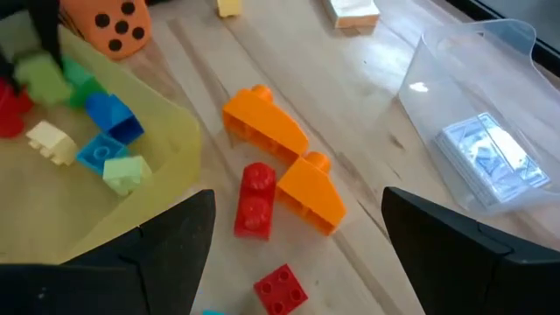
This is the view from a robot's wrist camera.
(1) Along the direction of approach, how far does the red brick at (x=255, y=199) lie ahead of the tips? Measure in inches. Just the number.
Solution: 4.4
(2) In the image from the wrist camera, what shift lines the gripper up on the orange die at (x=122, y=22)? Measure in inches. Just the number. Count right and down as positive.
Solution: [-7.6, -3.4]
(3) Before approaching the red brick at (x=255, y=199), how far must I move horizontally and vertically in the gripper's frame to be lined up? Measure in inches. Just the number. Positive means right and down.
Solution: [-1.2, 2.4]
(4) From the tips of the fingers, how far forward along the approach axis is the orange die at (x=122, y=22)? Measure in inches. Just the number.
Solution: 10.6
